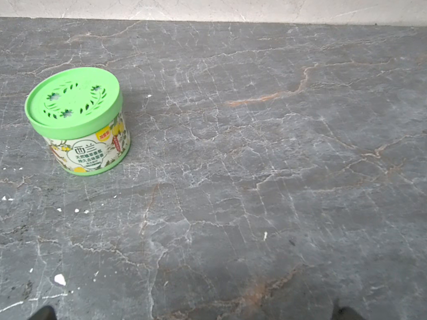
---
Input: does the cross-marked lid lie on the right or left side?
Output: Left.
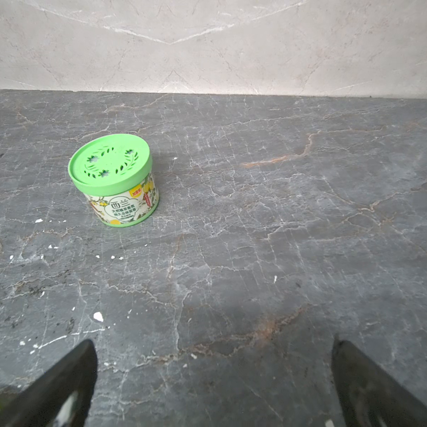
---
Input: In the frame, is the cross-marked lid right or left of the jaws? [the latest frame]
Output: Left.
